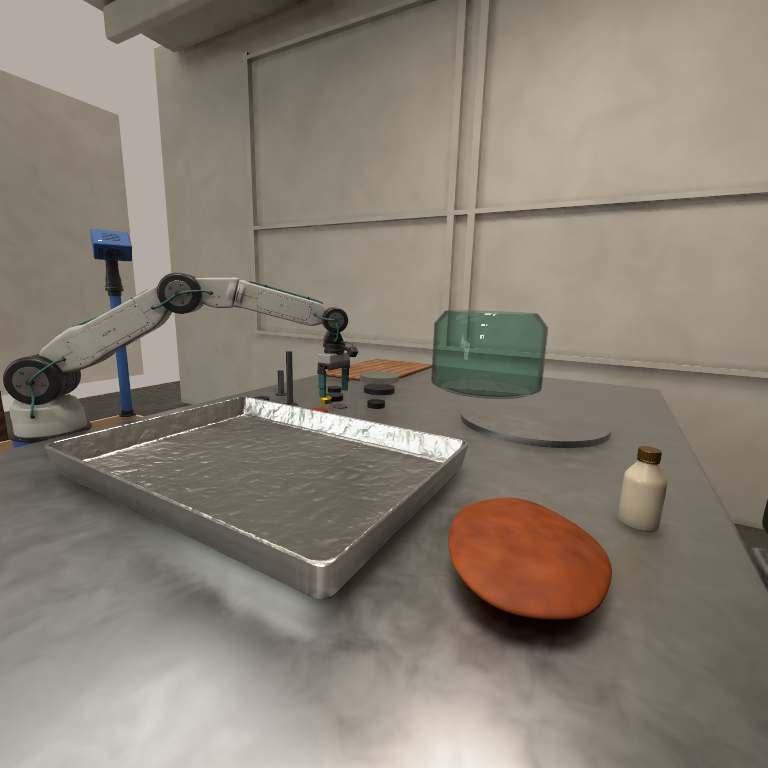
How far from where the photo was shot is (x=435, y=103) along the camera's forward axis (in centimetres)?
284.3

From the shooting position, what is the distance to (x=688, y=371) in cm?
241.3

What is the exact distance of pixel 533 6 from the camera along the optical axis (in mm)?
2474

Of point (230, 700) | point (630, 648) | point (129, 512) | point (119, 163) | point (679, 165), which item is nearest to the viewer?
point (230, 700)

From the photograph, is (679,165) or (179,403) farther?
(179,403)

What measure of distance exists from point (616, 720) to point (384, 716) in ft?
0.666

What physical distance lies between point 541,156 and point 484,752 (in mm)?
2993

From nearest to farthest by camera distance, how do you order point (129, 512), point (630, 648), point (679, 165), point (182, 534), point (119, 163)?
point (630, 648) → point (182, 534) → point (129, 512) → point (679, 165) → point (119, 163)

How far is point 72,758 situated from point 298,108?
13.159 feet

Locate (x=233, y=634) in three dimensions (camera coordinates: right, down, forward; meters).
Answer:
(-0.161, 0.268, 0.437)

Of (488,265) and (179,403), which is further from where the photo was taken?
(179,403)

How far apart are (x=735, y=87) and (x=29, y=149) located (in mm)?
6672

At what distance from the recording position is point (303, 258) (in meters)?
3.601

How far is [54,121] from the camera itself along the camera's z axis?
4.980 m

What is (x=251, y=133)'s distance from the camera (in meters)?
3.602

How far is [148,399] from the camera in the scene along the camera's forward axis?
15.939 ft

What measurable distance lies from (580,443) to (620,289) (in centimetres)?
190.5

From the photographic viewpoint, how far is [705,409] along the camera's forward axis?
2.405m

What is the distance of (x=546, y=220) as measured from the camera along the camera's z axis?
263.6cm

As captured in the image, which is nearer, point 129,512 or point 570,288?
point 129,512

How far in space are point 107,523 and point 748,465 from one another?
3.065 metres

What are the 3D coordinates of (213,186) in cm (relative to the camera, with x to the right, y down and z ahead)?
(-165.3, -191.5, 396.7)

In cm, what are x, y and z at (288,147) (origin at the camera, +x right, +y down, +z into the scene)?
(-81.3, -201.2, 348.1)
